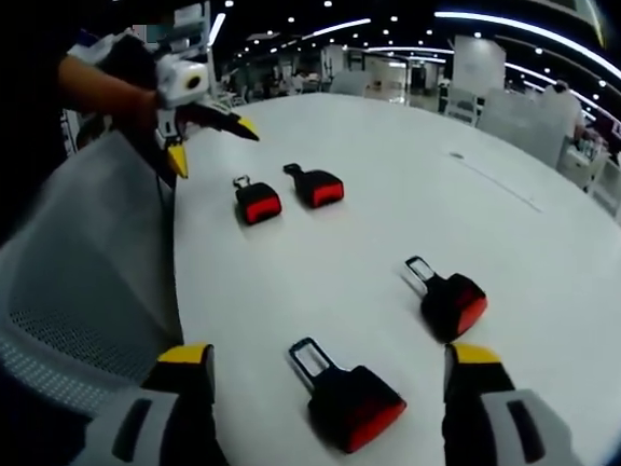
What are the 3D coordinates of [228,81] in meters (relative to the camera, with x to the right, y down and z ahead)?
(-2.071, -3.792, 4.491)

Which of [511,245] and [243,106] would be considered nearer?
[511,245]

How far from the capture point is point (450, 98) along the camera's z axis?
215.9 cm

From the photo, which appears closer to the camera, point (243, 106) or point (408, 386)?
point (408, 386)

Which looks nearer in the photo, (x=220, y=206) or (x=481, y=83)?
(x=220, y=206)

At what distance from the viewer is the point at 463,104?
6.755ft

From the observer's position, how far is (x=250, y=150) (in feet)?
1.731

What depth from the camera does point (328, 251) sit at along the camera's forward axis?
0.786ft

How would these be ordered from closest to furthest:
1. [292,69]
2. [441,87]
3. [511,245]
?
[511,245]
[441,87]
[292,69]

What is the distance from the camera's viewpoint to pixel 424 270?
0.201m

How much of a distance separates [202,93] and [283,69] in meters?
6.136

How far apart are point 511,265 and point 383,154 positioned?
1.117ft

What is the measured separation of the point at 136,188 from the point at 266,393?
0.349 m

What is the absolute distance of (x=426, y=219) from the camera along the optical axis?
272 mm

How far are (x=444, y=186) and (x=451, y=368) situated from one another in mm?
351

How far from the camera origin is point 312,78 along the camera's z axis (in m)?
4.596

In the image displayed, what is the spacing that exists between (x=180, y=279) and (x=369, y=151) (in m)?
0.435

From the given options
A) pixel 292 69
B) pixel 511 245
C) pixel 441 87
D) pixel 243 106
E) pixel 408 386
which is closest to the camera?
pixel 408 386

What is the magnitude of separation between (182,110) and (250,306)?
12.41 inches

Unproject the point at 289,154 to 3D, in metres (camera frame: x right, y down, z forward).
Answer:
(-0.046, -0.170, 0.475)

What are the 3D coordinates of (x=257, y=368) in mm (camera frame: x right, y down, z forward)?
(-42, 102, 149)

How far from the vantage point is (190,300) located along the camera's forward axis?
0.660 feet

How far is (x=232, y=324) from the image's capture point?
0.180 meters
